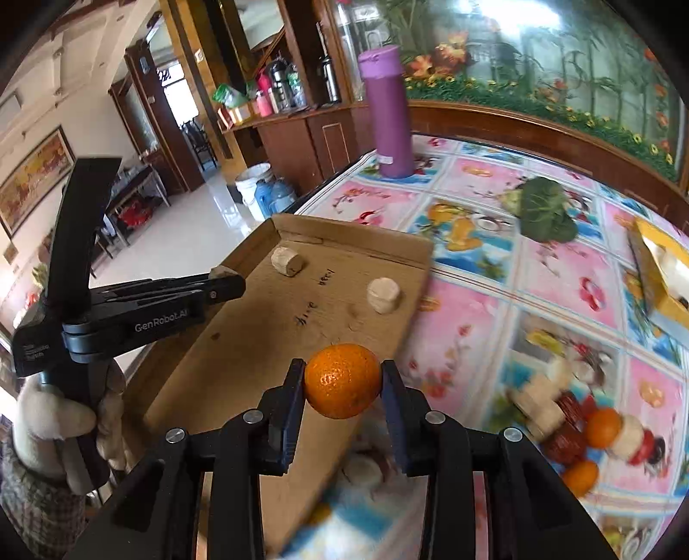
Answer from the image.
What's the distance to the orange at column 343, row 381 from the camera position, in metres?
0.100 m.
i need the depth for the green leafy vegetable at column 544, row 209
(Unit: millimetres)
233 mm.
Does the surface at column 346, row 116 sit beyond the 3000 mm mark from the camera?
No.
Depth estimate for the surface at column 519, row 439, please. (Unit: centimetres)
5.7 cm.
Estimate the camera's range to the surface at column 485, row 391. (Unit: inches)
6.6 in.
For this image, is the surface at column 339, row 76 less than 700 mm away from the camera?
No.
